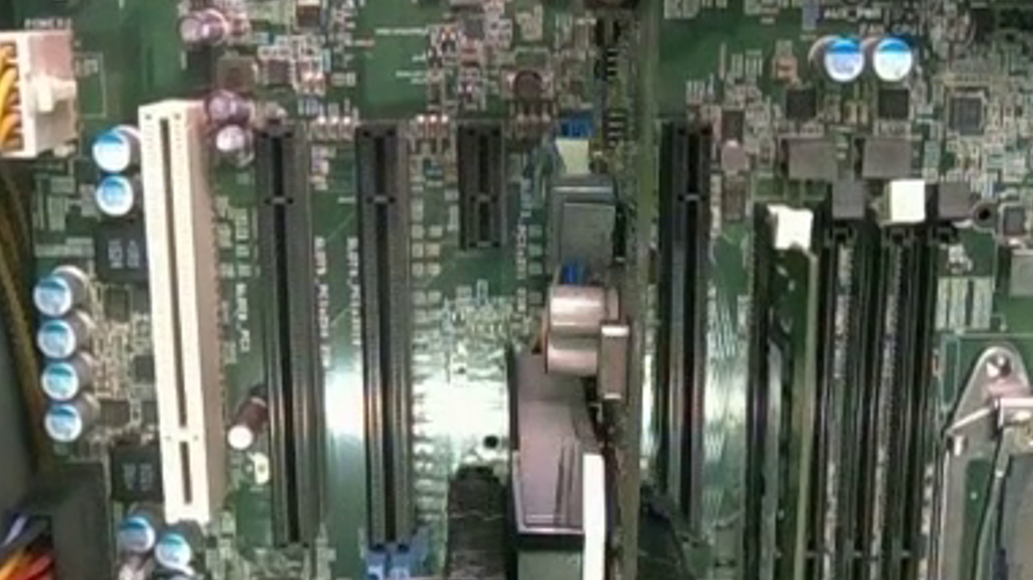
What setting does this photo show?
The inside of a computer
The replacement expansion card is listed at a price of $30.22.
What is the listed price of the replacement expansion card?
$30.22
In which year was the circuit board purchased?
The photo does not show when the circuit board was purchased.
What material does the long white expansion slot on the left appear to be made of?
The long white expansion slot appears to be made of plastic.
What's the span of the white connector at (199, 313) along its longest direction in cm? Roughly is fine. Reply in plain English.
I make the white connector at (199, 313) about 9 cm.
